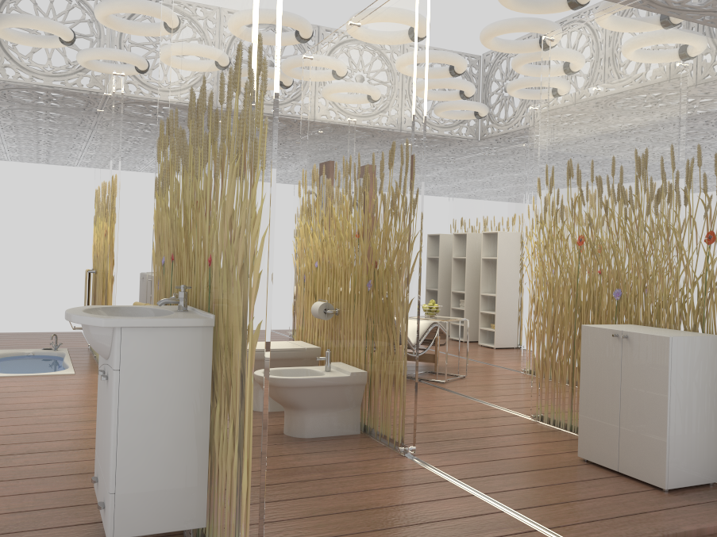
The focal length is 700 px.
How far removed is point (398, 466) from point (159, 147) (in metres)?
2.02

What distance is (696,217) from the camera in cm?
357

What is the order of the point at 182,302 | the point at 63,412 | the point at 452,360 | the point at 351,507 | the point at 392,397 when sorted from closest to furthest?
the point at 182,302, the point at 351,507, the point at 392,397, the point at 63,412, the point at 452,360

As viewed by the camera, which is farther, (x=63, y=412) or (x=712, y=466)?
(x=63, y=412)

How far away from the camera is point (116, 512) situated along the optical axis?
88.7 inches

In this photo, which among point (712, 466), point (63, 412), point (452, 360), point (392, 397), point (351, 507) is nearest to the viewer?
point (351, 507)

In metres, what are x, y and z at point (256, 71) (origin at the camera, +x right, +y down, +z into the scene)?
(-0.31, -0.60, 2.13)

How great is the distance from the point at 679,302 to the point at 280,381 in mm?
2186

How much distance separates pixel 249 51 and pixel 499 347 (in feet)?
23.7

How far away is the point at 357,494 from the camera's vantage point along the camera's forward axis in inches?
123

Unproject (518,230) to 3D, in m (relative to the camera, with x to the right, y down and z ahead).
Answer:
(2.05, -0.49, 8.94)

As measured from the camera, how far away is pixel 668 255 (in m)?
3.72

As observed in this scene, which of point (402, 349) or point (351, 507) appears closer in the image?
point (351, 507)

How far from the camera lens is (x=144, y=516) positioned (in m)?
2.29

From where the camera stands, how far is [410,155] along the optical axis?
148 inches

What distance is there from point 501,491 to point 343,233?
6.47 ft

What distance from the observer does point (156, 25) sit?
20.5 feet

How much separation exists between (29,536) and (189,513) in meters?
0.68

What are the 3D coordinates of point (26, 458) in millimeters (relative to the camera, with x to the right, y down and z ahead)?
(-1638, 940, 3526)

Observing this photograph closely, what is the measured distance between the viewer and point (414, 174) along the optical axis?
3.80 metres

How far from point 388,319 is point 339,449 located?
759mm

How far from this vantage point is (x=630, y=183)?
3.98 m

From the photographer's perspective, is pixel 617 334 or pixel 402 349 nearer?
pixel 617 334
